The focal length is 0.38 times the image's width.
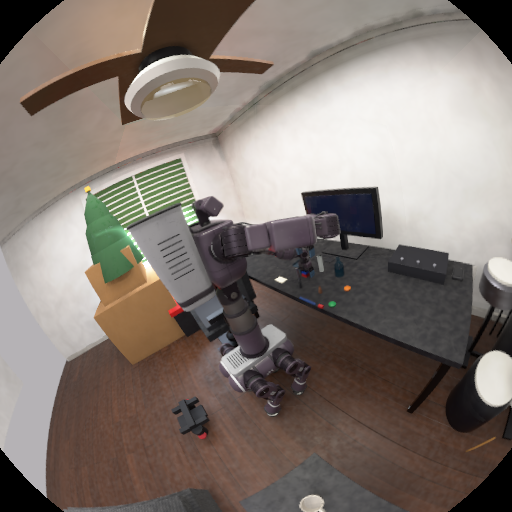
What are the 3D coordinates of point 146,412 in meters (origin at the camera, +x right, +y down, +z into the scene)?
(-1.099, 1.571, 1.257)

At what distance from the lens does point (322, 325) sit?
182.3 centimetres

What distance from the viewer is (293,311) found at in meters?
2.175

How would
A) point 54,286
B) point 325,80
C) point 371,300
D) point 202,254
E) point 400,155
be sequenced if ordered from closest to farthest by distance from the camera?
point 202,254 → point 371,300 → point 400,155 → point 325,80 → point 54,286

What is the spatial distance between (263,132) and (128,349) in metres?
3.450

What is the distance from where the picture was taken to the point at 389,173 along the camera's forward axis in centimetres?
134.9

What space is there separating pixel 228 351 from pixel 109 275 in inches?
66.10

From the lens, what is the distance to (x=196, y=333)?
2.306 metres

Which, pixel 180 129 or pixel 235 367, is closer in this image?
pixel 235 367

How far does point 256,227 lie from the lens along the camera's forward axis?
63.2 cm

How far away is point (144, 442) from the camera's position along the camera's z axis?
36.59 inches

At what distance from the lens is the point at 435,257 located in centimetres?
88.5

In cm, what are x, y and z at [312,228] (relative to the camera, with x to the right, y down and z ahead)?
(18.9, -9.2, 62.2)

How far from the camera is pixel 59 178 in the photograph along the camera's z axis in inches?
57.53

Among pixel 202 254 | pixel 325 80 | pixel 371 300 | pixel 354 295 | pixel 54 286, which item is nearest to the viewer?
pixel 202 254

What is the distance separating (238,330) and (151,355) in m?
1.933

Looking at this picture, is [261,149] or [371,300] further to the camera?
[261,149]

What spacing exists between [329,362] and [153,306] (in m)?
2.006

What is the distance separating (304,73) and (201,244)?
84.30 inches

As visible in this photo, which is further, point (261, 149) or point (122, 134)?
point (261, 149)

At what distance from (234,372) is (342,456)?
3.122ft

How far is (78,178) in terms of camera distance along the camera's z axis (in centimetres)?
189.9

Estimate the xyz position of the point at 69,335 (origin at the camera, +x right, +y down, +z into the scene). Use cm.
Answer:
(-350.8, 149.5, 218.1)
